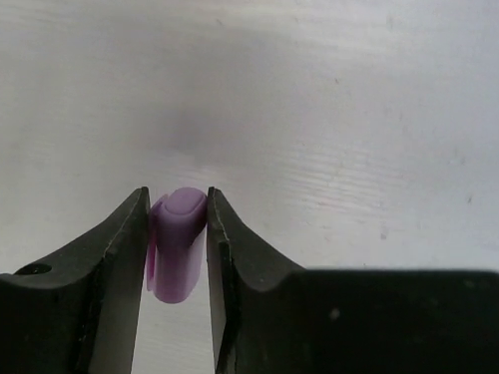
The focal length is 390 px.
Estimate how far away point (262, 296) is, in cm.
4.2
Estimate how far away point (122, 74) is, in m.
0.219
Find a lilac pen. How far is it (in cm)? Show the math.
Position in the image: (178, 216)
Endpoints: (172, 303), (180, 188)
Size in pixels = sqrt((180 - 172)^2 + (303 - 188)^2) = 115 px
Real size ≈ 4.3 cm
Distance = focal length * real size / size in pixels = 390 * 4.3 / 115 = 14.6 cm
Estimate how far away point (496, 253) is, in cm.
21.8
